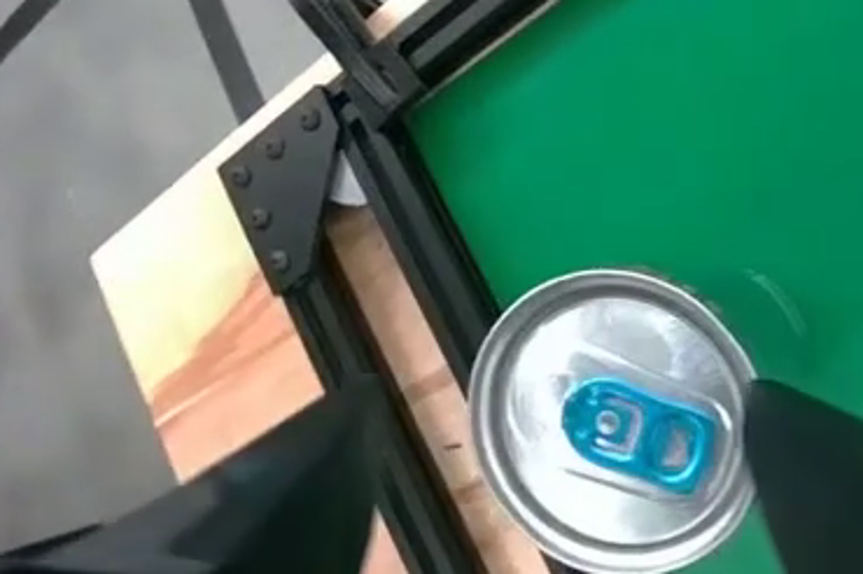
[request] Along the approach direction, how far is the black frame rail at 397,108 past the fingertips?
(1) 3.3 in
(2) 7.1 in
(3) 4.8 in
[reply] 2
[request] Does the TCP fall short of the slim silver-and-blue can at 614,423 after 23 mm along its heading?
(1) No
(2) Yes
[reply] 1
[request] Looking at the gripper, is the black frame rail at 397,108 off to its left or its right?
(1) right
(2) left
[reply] 2
